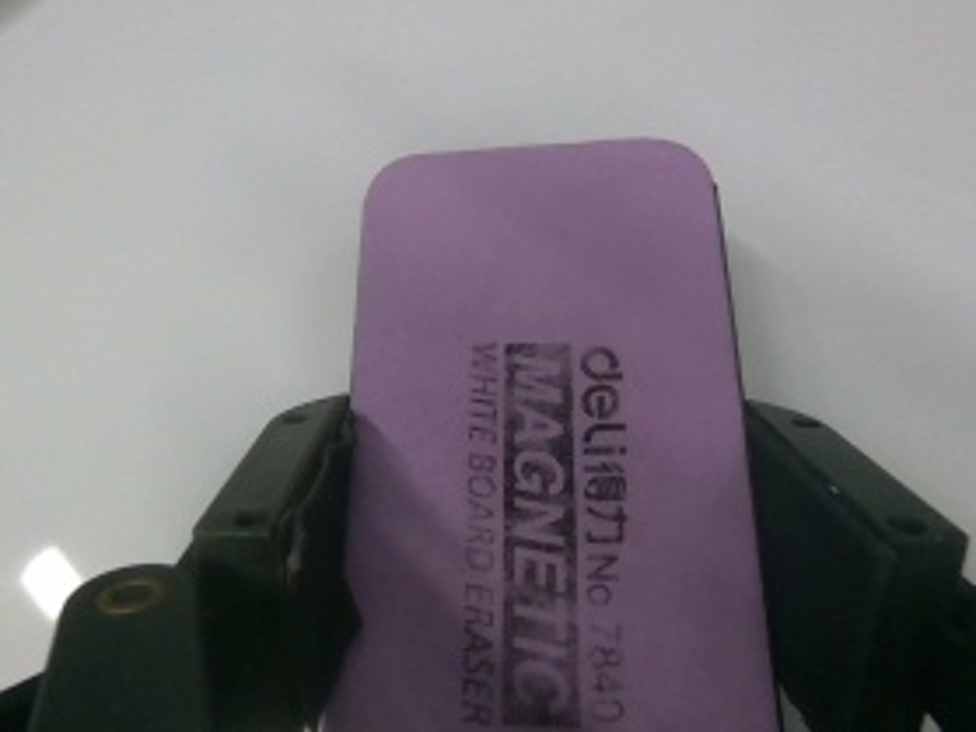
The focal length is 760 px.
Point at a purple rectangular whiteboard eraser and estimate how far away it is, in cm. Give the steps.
Position in the image: (550, 712)
Edges: (351, 490), (746, 490)
Size in pixels = 746 − 351 = 395 px
Real size ≈ 4.3 cm
Distance from the camera = focal length × real size ÷ size in pixels = 760 × 4.3 ÷ 395 = 8.3 cm
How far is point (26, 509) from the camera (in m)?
0.13
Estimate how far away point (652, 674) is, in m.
0.08
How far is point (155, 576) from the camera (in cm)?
6.6
